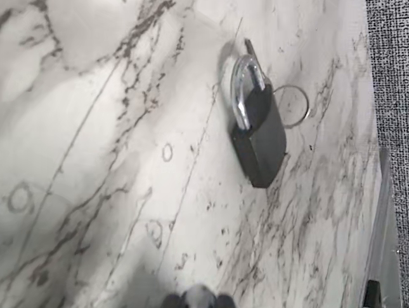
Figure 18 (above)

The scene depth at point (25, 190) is 9.0 centimeters.
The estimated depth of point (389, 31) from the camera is 52.4 centimeters.
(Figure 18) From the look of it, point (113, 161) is 11.3 centimeters from the camera.
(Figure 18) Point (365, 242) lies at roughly 44.7 centimeters from the camera.
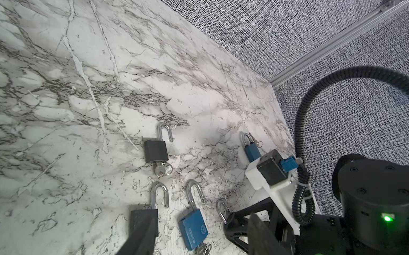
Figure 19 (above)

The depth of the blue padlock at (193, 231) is 23.6 centimeters.
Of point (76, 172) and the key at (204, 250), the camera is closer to point (76, 172).
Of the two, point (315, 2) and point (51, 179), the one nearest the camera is point (51, 179).
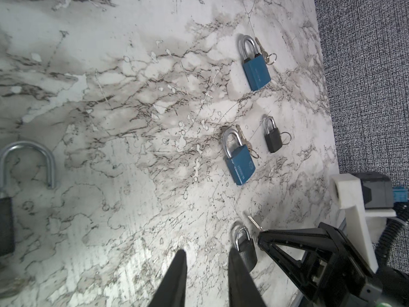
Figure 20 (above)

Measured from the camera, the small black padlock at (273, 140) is 28.3 centimeters away.
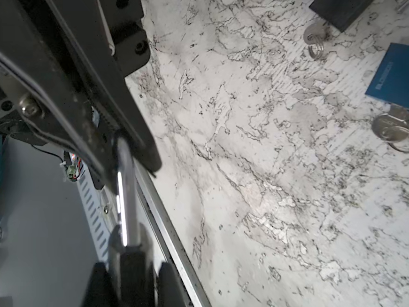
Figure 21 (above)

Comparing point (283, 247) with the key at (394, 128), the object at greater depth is point (283, 247).
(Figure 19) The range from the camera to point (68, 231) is 16.2 centimeters.
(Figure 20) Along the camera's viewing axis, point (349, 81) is 52.5 centimeters out.
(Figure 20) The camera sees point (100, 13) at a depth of 14.8 centimeters.
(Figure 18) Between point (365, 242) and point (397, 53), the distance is 23.3 centimeters.
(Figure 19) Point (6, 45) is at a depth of 18.1 centimeters.
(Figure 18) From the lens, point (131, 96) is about 11.8 centimeters away.
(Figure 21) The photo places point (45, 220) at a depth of 53.2 centimeters.
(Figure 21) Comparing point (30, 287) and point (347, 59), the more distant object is point (30, 287).
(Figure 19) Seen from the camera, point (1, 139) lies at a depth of 15.3 centimeters.
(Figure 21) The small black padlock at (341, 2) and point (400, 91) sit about 7.5 centimeters from each other.
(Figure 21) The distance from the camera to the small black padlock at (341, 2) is 24.3 centimeters.
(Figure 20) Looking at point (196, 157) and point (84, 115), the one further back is point (196, 157).
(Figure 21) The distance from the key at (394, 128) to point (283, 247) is 11.0 centimeters.
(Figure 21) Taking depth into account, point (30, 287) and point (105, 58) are 58.4 centimeters apart.
